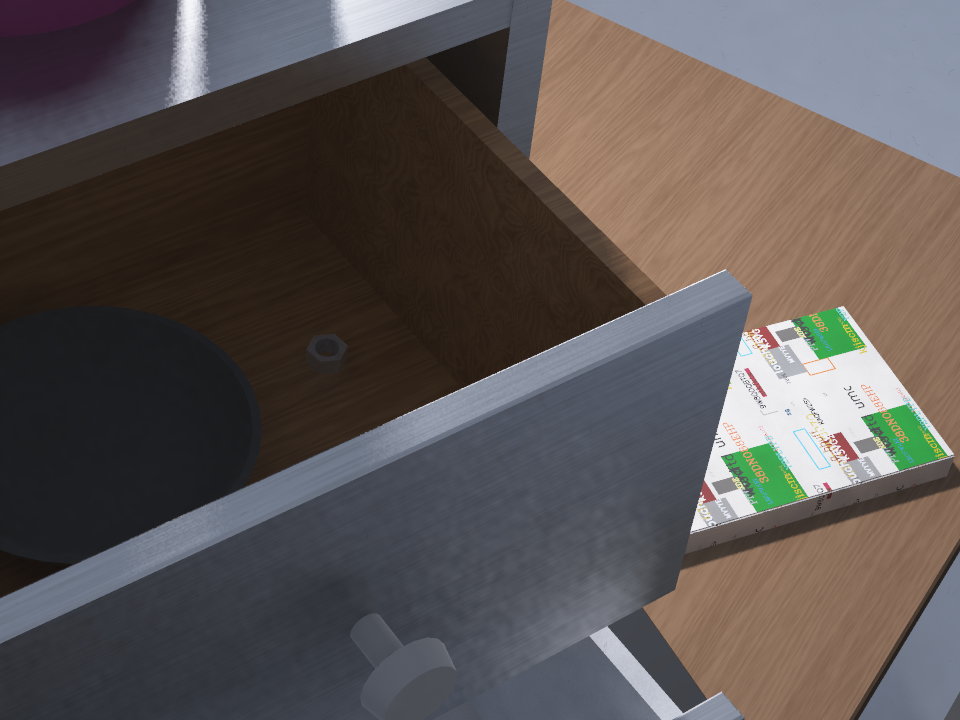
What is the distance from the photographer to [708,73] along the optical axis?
168.2 cm

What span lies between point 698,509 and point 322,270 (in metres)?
0.605

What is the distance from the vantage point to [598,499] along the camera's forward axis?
622 millimetres

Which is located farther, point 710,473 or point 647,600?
point 710,473

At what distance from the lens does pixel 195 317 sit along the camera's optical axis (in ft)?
2.490

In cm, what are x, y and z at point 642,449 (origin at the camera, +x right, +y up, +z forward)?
(4.7, -2.6, 61.8)

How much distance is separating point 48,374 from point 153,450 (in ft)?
0.153

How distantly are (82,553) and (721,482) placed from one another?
74.1 centimetres

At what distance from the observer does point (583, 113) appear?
1633mm

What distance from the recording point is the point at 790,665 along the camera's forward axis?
1.288 meters

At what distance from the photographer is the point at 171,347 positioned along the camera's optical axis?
721 millimetres

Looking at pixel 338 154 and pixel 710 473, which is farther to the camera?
pixel 710 473

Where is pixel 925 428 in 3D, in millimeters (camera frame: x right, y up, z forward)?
(296, -46, 1406)

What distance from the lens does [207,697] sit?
563 millimetres

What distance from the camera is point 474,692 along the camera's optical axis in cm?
65.6

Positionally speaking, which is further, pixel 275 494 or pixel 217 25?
pixel 217 25

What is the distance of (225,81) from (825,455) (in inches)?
33.05
